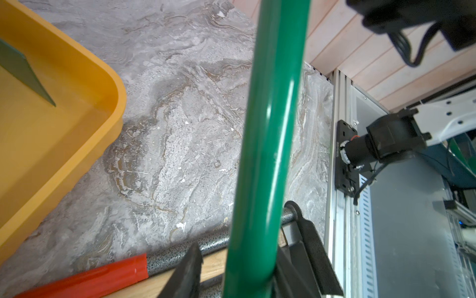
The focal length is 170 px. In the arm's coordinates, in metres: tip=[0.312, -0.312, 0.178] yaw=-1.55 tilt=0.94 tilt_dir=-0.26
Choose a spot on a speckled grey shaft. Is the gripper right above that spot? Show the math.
Speckled grey shaft: pixel (166, 259)
Going straight down, the gripper lands at: (233, 246)
Error right in the image ~ -0.031 m
Error up in the image ~ -0.020 m
Image right, in the arm's axes = (cos(yaw), sin(yaw)) = (cos(-1.55), sin(-1.55)) = (0.021, -1.000)
Image up, in the arm's axes = (-sin(yaw), cos(yaw)) = (1.000, 0.021)
Move = error right * image right + error up * image up = -0.031 * (0.021, -1.000) + (-0.020) * (1.000, 0.021) = (-0.021, 0.031) m
New position = tip + move = (0.312, -0.312) + (-0.021, 0.031) = (0.291, -0.281) m
Length of the move = sqrt((-0.021)**2 + 0.031**2) = 0.037 m
Lined up (within 0.02 m)? 0.037 >= 0.02, so no
